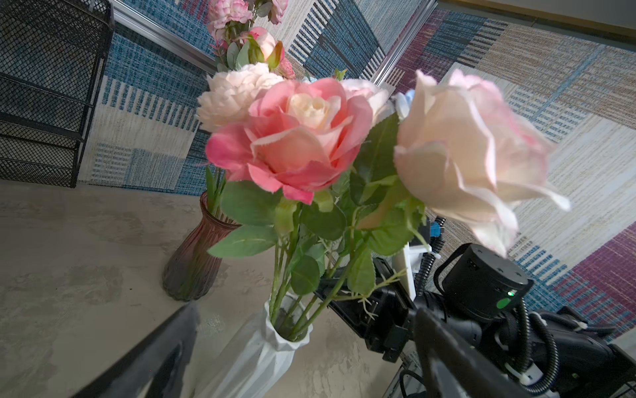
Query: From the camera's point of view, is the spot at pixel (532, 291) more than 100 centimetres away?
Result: nope
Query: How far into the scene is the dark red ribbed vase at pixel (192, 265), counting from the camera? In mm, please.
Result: roughly 431 millimetres
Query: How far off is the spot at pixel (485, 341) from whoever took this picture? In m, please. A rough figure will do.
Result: roughly 0.26 metres
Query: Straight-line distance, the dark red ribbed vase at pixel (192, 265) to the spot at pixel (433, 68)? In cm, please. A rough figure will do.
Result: roughly 93 centimetres
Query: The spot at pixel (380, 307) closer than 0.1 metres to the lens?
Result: nope
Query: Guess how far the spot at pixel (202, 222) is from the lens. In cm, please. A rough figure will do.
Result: roughly 41 centimetres
